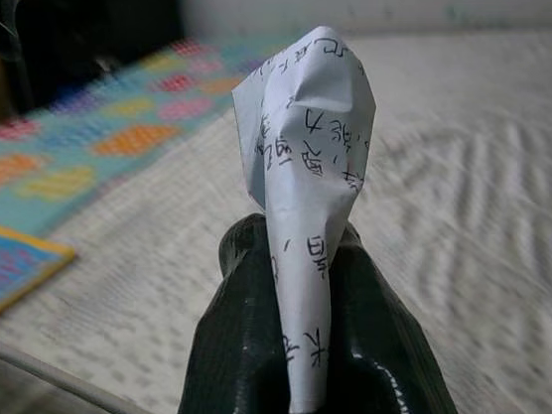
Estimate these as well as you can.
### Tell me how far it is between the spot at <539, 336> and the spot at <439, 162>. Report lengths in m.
0.293 m

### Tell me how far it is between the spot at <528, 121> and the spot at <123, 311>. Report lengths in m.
0.632 m

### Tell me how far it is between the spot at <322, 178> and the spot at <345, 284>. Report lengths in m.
0.018 m

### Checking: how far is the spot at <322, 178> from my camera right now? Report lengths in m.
0.068 m

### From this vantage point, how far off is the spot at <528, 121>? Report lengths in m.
0.627 m

